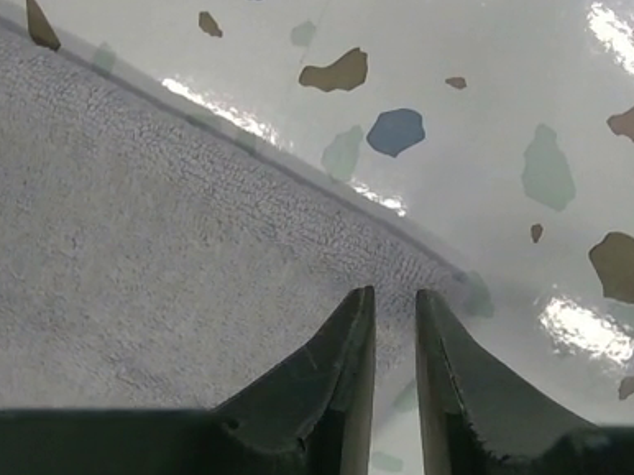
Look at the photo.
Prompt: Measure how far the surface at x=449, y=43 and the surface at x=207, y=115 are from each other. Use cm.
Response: 7.0

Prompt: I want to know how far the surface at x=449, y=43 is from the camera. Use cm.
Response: 16.0

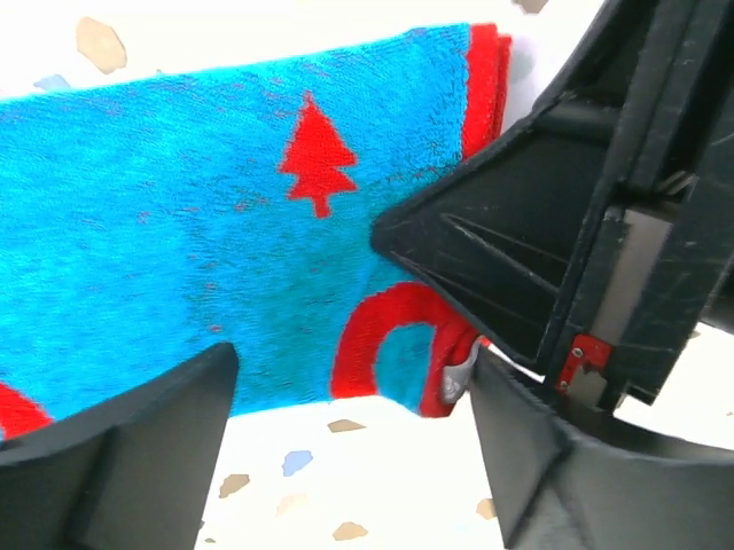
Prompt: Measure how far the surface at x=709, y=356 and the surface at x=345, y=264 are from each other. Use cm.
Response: 20.1

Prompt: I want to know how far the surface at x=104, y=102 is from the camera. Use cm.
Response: 13.9

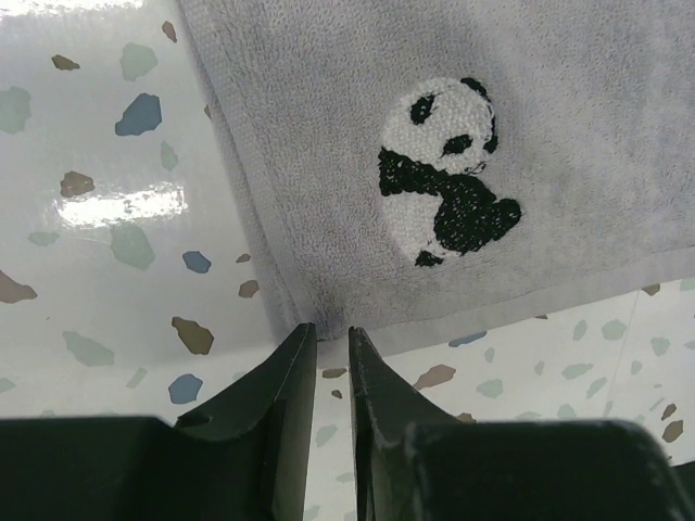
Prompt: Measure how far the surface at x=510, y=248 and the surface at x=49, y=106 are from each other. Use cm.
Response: 15.8

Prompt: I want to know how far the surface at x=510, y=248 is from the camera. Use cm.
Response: 16.4

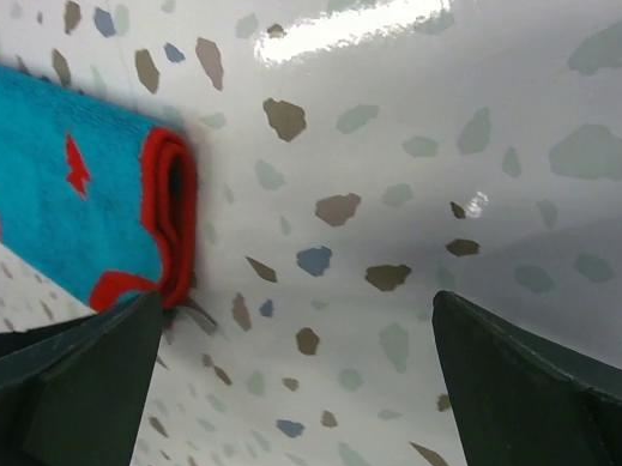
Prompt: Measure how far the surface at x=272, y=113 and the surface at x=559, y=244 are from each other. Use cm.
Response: 10.7

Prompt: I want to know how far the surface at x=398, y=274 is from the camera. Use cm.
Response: 17.0

